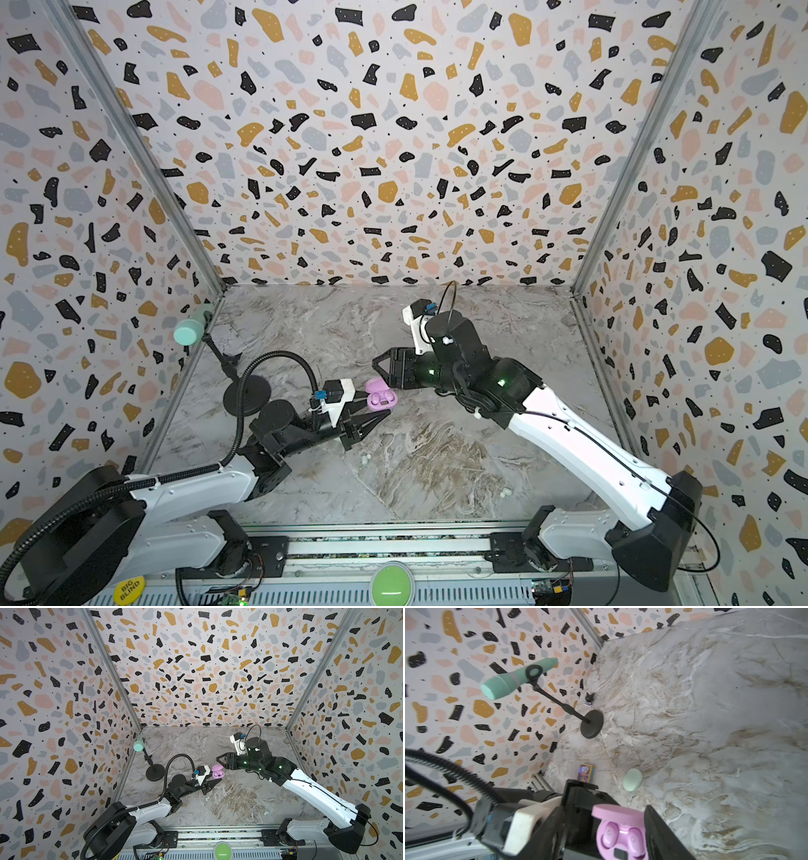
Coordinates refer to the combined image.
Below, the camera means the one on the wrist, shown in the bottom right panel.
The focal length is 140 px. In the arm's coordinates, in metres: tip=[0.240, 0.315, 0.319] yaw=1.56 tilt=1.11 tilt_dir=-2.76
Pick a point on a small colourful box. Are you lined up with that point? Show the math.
Small colourful box: at (587, 771)
Spot straight below the gripper: (630, 814)
Offset right in the picture ≈ -0.272 m
Offset up in the picture ≈ 0.128 m
Picture right, in the arm's axes = (cos(yaw), sin(yaw)) = (cos(1.56), sin(1.56)) = (0.011, 1.000)
Picture up, in the arm's axes = (-sin(yaw), cos(yaw)) = (-1.000, 0.011)
Move = offset right × picture right + offset up × picture up = -0.272 × (0.011, 1.000) + 0.128 × (-1.000, 0.011) = (-0.131, -0.271) m
Target = tip + move = (0.240, 0.315) + (-0.131, -0.271) = (0.109, 0.044) m
Distance to move = √((-0.131)² + (-0.271)²) = 0.301 m
Lined up (within 0.02 m)? 0.301 ≥ 0.02, so no
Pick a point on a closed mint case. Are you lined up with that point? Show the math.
Closed mint case: at (633, 780)
Spot straight below the gripper: (630, 814)
Offset right in the picture ≈ -0.103 m, ignoring height (the point only appears right of the landing spot because of the viewpoint)
Offset up in the picture ≈ 0.077 m
Picture right, in the arm's axes = (cos(yaw), sin(yaw)) = (cos(1.56), sin(1.56)) = (0.011, 1.000)
Picture up, in the arm's axes = (-sin(yaw), cos(yaw)) = (-1.000, 0.011)
Move = offset right × picture right + offset up × picture up = -0.103 × (0.011, 1.000) + 0.077 × (-1.000, 0.011) = (-0.078, -0.102) m
Target = tip + move = (0.240, 0.315) + (-0.078, -0.102) = (0.162, 0.213) m
Distance to move = √((-0.078)² + (-0.102)²) = 0.128 m
Lined up (within 0.02 m)? 0.128 ≥ 0.02, so no
